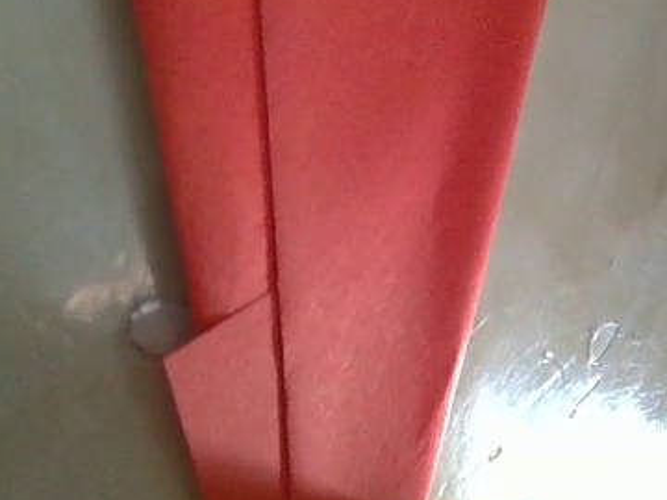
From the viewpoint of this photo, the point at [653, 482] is 158 millimetres away.
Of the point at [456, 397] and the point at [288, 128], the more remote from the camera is the point at [456, 397].
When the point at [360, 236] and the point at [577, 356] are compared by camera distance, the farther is the point at [577, 356].
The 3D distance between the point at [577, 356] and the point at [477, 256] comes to 39 millimetres.
